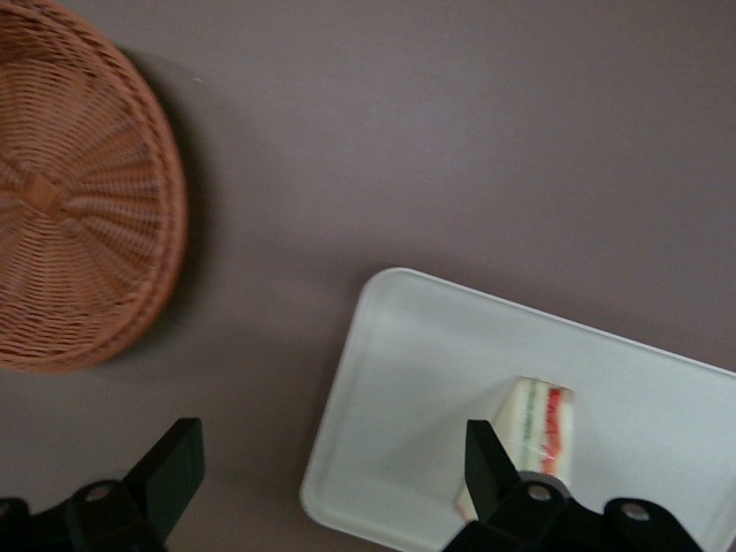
**Please say distance from gripper finger tip until the tray at [401, 390]. In cm, please. A rough figure will do. Return JSON.**
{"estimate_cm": 25}

